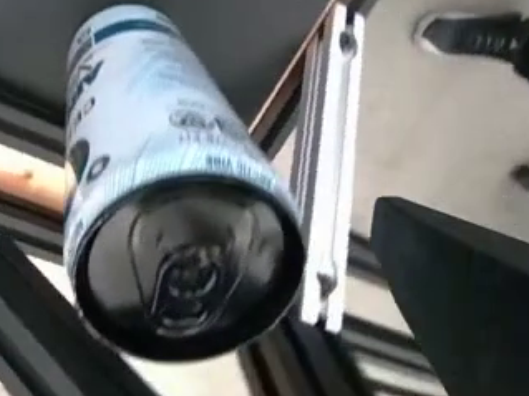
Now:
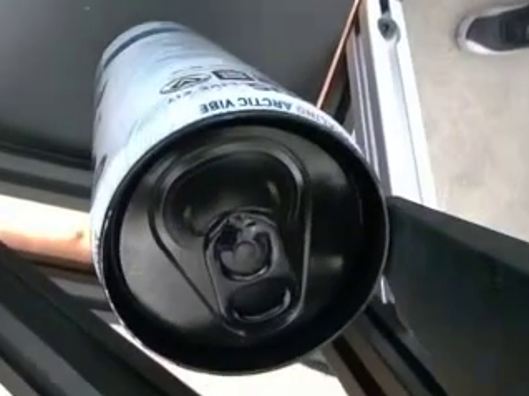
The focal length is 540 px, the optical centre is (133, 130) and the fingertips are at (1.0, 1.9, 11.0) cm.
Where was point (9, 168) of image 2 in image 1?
out of view
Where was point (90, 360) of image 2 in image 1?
[41, 322]
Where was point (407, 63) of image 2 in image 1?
[355, 79]
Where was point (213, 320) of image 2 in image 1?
[142, 313]
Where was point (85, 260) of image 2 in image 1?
[25, 197]
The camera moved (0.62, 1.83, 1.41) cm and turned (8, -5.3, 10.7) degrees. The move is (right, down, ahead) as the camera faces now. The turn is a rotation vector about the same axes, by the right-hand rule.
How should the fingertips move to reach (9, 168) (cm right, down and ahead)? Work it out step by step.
Match in image 1: out of view, so can't triangulate
Depth ≈ 23.9 cm
Right of the camera = (x − centre x) × depth / focal length = (9 − 133) × 23.9 / 540 = -5.5 cm
Down from the camera = (y − centre y) × depth / focal length = (168 − 130) × 23.9 / 540 = 1.7 cm
From the fingertips = (right, down, depth) − fingertips = (-5.5, 1.7, 23.9) − (1.0, 1.9, 11.0) = (-6.5, -0.2, 12.9) cm
Between the fingers? no
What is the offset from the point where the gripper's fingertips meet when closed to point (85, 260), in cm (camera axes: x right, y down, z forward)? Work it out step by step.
Match in image 1: (25, 197)
Lens distortion: small
Corrected for the turn = (25, 197) rotated by (-8, 5.3, -10.7) degrees = (95, 288)
Disparity in y = 288 − 260 = 28 px
Pixels from centre = 288 − 130 = 158 px
Depth = (focal length × move down − pixels from centre × move ahead) / disparity = (540 × 1.83 − 158 × 1.41) / 28 = (988.2 − 222.78) / 28 = 765.42 / 28 = 27.3 cm
Right of the camera = (x − centre x) × depth / focal length = (85 − 133) × 27.3 / 540 = -2.4 cm
Down from the camera = (y − centre y) × depth / focal length = (260 − 130) × 27.3 / 540 = 6.6 cm
From the fingertips = (right, down, depth) − fingertips = (-2.4, 6.6, 27.3) − (1.0, 1.9, 11.0) = (-3.4, 4.7, 16.3) cm
Between the fingers? no
